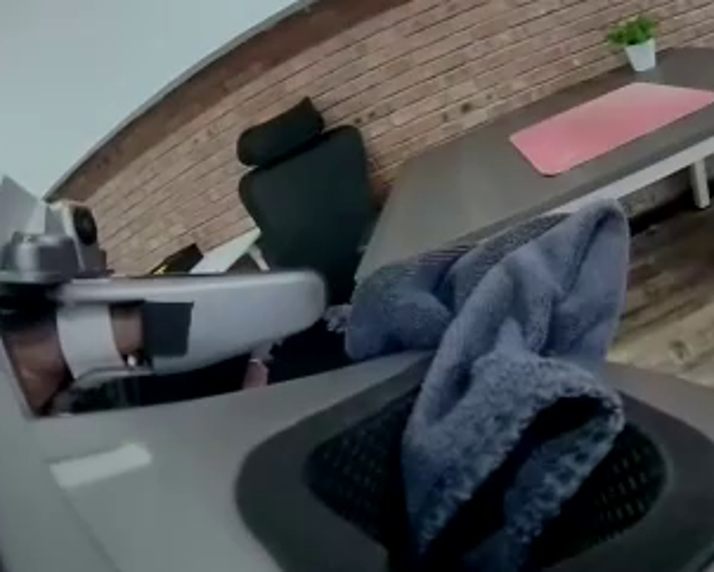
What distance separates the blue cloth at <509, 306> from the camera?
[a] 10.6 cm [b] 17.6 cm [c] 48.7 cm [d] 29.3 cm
a
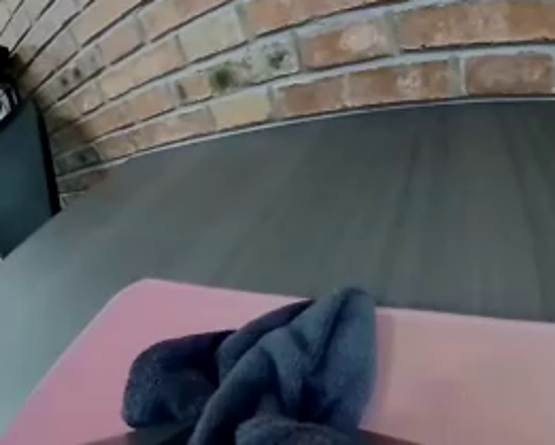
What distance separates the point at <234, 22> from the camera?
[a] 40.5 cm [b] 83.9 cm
a
